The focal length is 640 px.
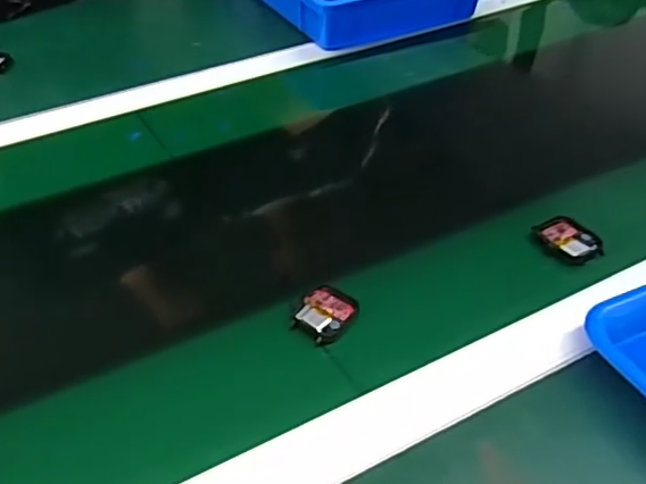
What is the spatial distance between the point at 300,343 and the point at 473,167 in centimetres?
105.7

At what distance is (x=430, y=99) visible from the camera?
141.5 centimetres

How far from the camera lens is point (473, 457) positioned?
15.51 inches

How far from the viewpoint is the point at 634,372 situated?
42.0cm

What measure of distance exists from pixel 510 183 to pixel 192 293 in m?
0.688

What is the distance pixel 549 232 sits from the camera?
0.547 metres

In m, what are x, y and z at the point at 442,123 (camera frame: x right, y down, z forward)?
(0.245, -0.253, 1.420)

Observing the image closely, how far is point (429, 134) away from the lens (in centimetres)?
143.6

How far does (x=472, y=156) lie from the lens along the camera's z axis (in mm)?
1416

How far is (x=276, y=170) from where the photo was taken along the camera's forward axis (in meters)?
1.436

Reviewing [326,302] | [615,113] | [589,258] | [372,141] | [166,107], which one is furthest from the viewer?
[372,141]

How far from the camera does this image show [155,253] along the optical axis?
45.80 inches

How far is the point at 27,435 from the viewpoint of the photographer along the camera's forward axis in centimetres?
38.0

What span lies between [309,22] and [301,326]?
44.9 cm

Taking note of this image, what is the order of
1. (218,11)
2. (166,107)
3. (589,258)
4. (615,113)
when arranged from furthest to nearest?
(615,113) > (218,11) > (166,107) > (589,258)

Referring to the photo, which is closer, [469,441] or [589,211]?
[469,441]

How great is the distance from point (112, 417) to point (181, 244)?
0.833 metres

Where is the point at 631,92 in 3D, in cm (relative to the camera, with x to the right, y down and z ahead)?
(54.6, -27.2, 126.4)

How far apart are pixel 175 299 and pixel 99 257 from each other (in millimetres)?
209

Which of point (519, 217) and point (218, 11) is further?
point (218, 11)

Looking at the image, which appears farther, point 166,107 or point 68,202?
point 68,202

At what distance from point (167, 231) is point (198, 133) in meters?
0.564

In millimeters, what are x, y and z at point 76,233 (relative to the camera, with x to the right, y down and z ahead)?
(-413, -14, 1026)
